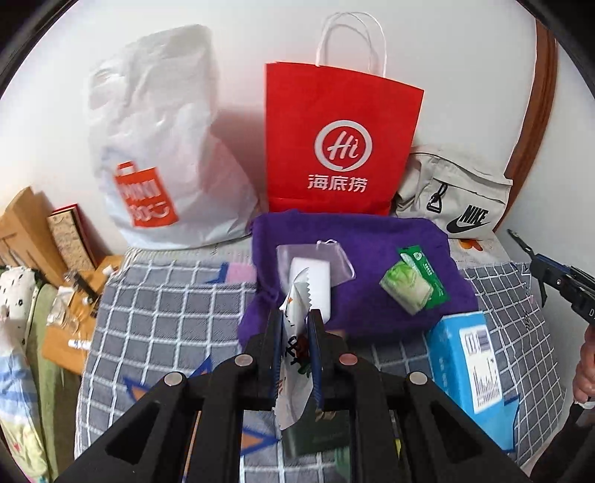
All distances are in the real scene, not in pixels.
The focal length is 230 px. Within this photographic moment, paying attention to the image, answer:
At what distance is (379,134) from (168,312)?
396 millimetres

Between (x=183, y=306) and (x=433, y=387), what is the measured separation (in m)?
0.308

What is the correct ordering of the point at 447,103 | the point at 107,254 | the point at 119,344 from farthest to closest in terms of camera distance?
the point at 107,254, the point at 447,103, the point at 119,344

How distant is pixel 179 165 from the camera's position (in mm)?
217

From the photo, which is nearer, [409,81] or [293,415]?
[293,415]

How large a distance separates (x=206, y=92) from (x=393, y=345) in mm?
384

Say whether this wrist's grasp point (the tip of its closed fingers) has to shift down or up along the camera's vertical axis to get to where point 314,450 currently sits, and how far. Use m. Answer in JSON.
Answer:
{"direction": "down", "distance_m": 0.129}

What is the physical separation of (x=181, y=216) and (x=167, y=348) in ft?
0.573

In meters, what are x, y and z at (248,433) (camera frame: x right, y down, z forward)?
(-0.050, 0.190, 0.191)

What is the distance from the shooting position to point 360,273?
0.342 metres

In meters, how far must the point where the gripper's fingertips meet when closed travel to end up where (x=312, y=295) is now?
0.144

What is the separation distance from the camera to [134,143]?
182 mm

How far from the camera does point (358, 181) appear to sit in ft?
1.133

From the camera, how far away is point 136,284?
0.295 metres

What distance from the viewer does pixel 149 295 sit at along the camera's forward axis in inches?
11.35

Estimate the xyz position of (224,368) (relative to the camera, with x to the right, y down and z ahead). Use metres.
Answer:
(-0.025, 0.039, 0.072)

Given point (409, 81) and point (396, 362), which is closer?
point (396, 362)

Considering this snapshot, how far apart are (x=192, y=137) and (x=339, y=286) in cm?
27.2

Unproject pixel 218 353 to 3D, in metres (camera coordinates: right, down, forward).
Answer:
(-0.092, 0.116, 0.251)

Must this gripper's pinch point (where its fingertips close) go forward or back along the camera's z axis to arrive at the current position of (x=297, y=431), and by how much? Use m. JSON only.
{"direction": "forward", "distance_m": 0.025}

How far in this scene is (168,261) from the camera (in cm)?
33.0

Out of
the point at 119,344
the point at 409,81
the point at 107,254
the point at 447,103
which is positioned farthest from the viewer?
the point at 107,254

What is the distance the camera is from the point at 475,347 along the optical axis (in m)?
0.207

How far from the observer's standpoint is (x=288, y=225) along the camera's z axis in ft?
1.209

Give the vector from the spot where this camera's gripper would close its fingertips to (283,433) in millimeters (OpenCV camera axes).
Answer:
(-9, 119, 28)

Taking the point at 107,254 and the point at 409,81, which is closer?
the point at 409,81

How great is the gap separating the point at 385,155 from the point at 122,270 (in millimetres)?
470
